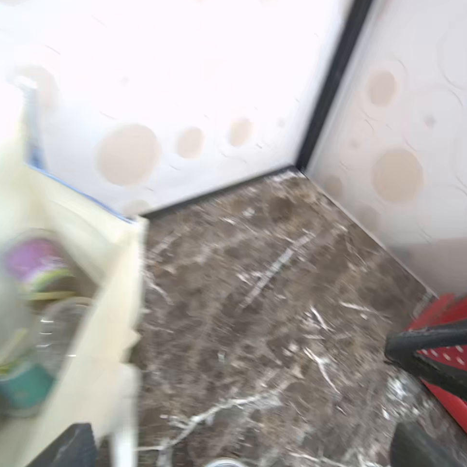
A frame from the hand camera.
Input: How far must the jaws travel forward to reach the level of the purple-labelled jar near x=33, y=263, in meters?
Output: 0.245 meters
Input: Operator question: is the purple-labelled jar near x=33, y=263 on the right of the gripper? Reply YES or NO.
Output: NO
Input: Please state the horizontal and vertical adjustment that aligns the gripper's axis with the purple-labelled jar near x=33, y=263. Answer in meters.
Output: left 0.223 meters; down 0.074 meters
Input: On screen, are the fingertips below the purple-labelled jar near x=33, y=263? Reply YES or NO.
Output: YES
